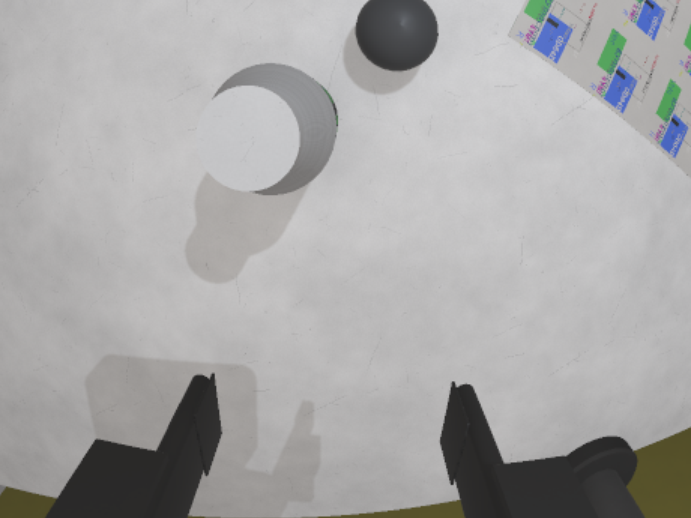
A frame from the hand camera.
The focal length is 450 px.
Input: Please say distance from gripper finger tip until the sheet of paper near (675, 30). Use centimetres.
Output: 31.7 centimetres.
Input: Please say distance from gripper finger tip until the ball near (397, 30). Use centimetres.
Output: 16.7 centimetres.
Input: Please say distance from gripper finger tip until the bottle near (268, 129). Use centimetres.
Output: 7.6 centimetres.
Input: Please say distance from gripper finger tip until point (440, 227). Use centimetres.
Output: 18.0 centimetres.
